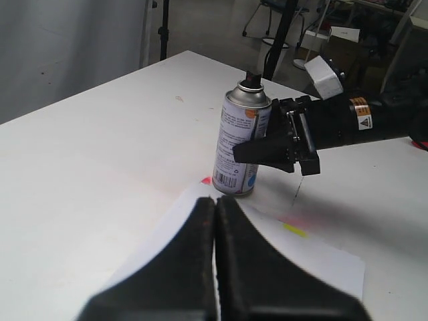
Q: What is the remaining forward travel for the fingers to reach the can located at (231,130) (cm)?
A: 27.5
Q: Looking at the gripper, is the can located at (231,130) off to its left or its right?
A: right
